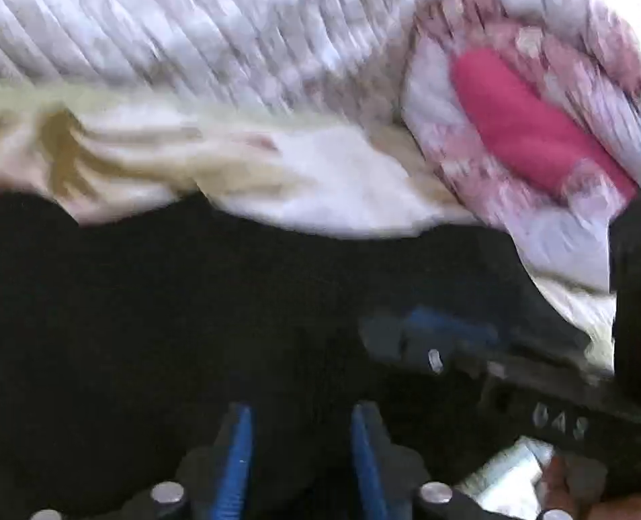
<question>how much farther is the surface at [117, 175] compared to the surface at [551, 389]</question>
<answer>18.2 centimetres</answer>
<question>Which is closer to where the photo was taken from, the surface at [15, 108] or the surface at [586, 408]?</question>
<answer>The surface at [586, 408]</answer>
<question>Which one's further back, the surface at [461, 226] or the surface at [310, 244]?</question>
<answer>The surface at [461, 226]</answer>
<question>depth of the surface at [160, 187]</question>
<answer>29.9 centimetres</answer>
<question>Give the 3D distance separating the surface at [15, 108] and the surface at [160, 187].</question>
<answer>18.8 centimetres</answer>
